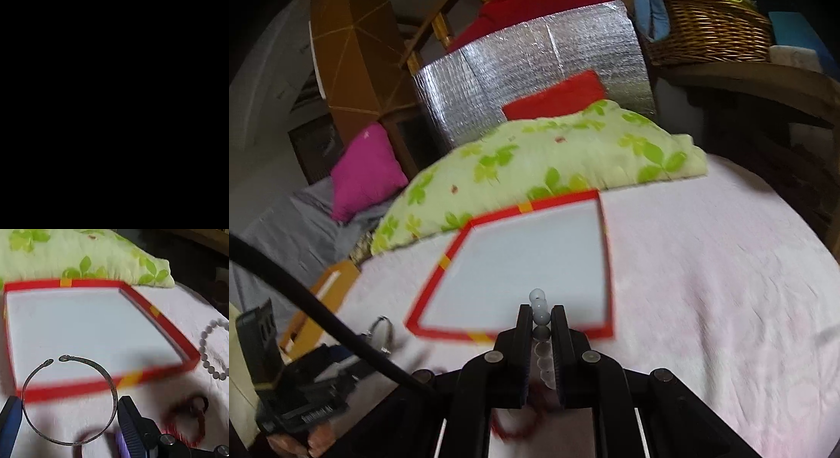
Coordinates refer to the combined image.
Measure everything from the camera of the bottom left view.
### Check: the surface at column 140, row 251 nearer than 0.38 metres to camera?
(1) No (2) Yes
(1) No

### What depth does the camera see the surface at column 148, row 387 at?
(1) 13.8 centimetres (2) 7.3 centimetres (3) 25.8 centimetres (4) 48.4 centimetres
(3) 25.8 centimetres

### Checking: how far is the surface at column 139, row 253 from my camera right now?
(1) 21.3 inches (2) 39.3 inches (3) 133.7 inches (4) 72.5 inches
(1) 21.3 inches

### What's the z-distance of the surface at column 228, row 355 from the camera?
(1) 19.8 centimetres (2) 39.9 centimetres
(2) 39.9 centimetres

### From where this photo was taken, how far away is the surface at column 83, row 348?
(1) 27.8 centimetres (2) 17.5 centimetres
(1) 27.8 centimetres

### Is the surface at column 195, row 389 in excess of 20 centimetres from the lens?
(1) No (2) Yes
(2) Yes

